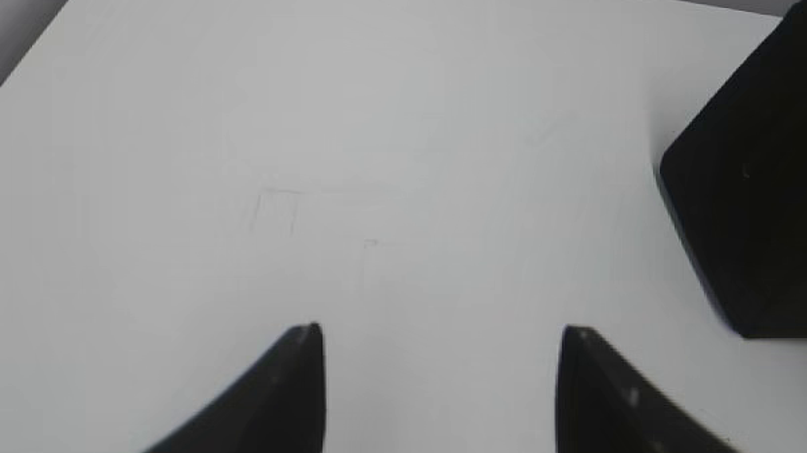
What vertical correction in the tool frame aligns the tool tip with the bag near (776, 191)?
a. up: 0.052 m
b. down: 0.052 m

b

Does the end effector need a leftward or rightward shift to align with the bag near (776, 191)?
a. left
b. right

b

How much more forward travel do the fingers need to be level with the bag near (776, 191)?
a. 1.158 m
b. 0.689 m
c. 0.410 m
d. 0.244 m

d

